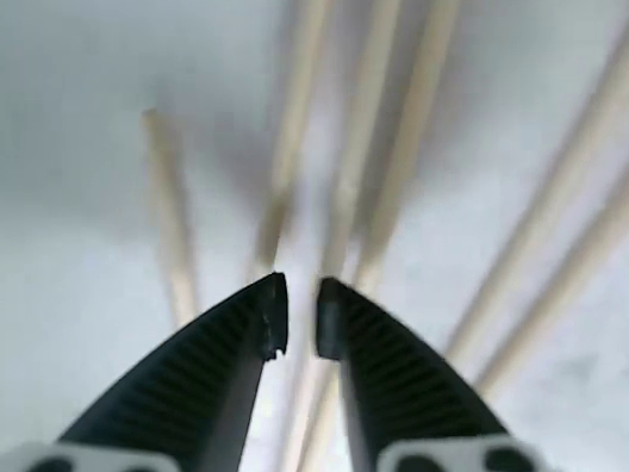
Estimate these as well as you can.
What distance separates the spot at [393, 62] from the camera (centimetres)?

Close to 11.9 centimetres.

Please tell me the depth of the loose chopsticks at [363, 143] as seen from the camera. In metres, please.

It's about 0.127 metres away.

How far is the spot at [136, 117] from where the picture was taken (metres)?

0.123 metres.

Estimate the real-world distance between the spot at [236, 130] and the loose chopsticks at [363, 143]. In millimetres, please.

Around 30 millimetres, point to point.

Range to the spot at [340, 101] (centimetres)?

12.3 centimetres, roughly.

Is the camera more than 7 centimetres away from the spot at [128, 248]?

yes

